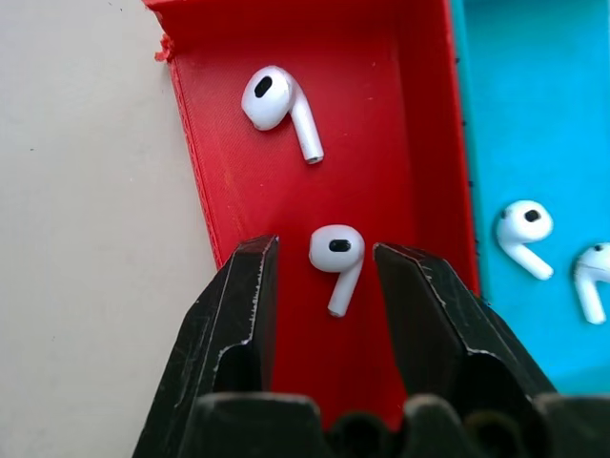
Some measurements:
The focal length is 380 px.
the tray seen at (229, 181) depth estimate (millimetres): 119
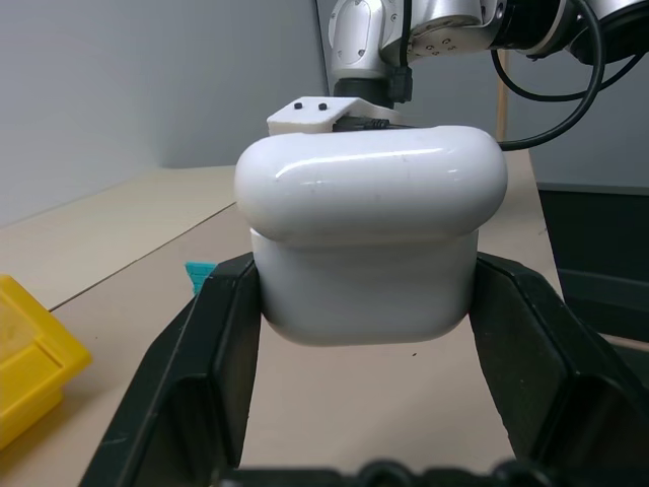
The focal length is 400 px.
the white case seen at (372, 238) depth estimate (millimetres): 75
